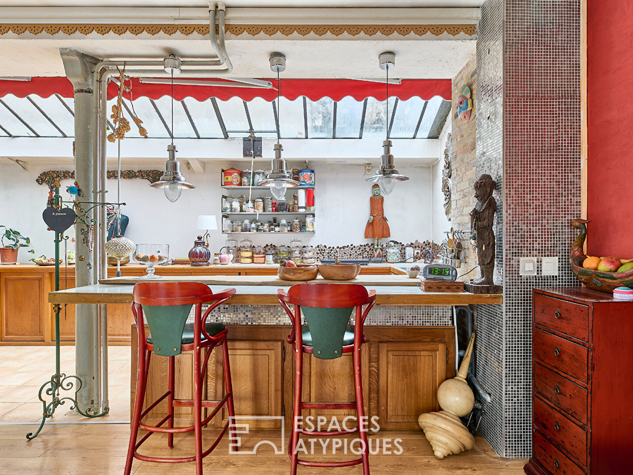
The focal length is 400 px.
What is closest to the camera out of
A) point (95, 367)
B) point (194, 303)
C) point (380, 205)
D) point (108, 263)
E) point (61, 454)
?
point (194, 303)

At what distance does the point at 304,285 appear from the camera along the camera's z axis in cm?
213

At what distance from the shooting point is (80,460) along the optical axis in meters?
2.52

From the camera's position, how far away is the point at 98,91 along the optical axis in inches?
132

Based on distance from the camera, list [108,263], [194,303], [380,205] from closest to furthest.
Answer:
[194,303] < [108,263] < [380,205]

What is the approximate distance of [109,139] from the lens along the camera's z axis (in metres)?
3.22

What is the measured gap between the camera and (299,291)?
2.11 metres

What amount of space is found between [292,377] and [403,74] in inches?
113

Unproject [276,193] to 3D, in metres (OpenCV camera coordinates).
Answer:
(-0.36, -0.40, 3.61)

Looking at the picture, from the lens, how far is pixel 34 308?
5.37 meters

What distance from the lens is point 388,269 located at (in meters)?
5.67

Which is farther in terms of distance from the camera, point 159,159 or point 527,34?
point 159,159

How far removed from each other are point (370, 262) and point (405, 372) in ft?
11.6

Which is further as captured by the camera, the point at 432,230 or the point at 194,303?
the point at 432,230

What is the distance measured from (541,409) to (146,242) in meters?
6.42

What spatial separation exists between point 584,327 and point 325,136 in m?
5.18

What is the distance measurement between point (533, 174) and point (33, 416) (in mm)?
4105

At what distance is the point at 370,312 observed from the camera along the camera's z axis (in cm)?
288

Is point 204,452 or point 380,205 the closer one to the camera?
point 204,452

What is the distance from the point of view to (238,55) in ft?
11.1

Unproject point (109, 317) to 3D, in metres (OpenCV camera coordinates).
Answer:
(-2.78, 1.07, 5.38)

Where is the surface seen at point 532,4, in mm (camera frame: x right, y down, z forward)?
(1389, -1492, 2580)

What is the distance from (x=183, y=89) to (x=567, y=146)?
12.3ft
